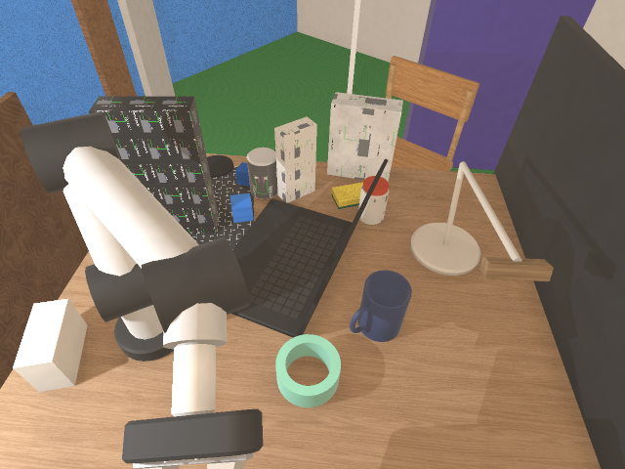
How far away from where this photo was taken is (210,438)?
1.307ft

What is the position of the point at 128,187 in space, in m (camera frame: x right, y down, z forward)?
(-0.234, -0.060, 0.517)

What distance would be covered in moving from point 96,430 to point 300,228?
21.29 inches

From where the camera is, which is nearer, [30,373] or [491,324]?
[30,373]

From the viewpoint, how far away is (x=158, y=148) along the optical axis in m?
0.768

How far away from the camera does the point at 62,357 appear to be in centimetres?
65.3

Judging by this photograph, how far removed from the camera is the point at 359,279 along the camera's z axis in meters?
0.854

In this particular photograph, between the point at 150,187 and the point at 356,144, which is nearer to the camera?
the point at 150,187

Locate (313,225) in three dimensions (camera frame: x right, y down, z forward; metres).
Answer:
(0.003, -0.022, 0.946)

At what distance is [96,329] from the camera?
0.759m

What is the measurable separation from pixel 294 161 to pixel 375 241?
26.3cm

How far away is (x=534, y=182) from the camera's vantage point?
0.891 meters

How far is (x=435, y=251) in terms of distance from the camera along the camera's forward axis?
2.919ft

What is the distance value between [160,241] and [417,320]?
51.6 cm

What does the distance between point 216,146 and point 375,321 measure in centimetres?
237.5

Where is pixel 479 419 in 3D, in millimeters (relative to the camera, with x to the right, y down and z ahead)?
(272, 301, 660)

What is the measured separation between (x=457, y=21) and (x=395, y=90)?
1.758 ft

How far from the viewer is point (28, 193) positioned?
116.5 cm

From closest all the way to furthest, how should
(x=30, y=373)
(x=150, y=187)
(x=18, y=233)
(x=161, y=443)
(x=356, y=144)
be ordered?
(x=161, y=443)
(x=30, y=373)
(x=150, y=187)
(x=356, y=144)
(x=18, y=233)

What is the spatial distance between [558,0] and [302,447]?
7.602 feet

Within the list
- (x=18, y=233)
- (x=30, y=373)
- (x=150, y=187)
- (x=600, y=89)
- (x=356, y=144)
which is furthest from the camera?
(x=18, y=233)

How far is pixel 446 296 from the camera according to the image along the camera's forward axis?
828mm

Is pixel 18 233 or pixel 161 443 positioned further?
pixel 18 233
